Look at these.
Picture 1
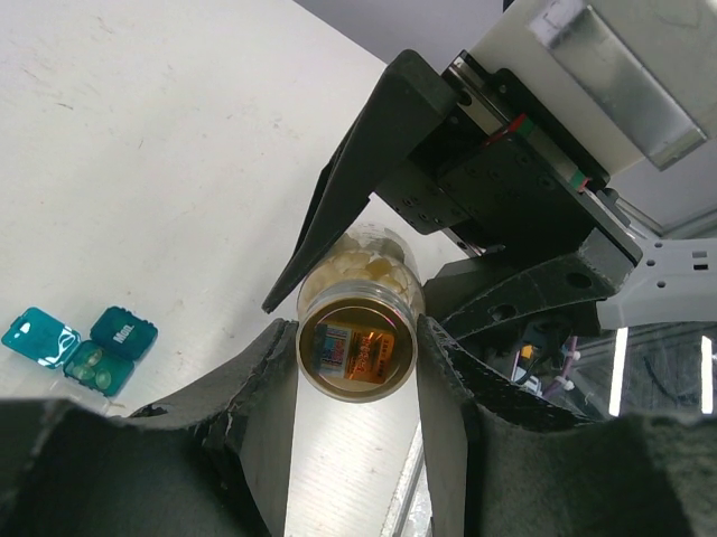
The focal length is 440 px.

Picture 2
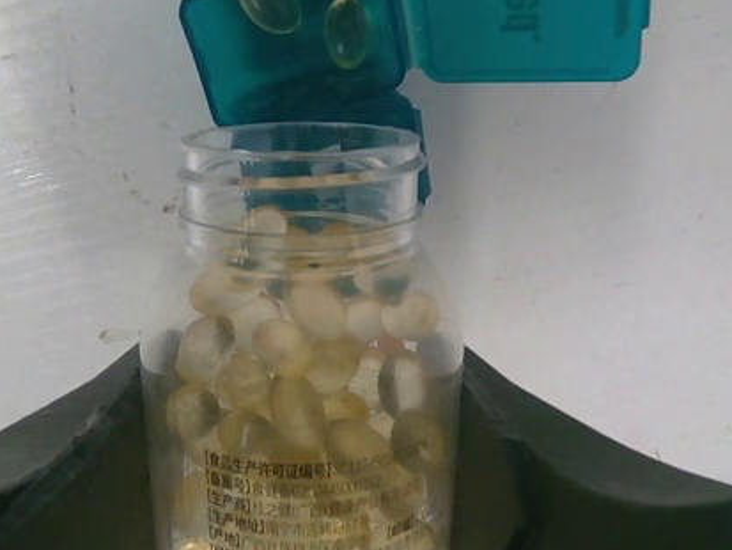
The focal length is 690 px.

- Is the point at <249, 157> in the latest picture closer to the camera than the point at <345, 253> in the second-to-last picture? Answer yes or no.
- Yes
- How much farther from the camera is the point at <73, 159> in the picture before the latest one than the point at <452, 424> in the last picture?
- 26.2 centimeters
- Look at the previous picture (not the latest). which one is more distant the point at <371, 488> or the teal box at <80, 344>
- The point at <371, 488>
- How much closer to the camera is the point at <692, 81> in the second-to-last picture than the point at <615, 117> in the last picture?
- 9.5 centimeters
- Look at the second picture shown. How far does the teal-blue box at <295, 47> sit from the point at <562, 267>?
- 10.5 centimeters
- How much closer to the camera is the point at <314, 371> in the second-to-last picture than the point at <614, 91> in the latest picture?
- 5.9 centimeters
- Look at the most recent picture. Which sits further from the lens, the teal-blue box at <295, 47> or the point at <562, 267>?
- The point at <562, 267>
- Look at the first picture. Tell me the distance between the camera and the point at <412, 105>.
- 12.7 centimeters
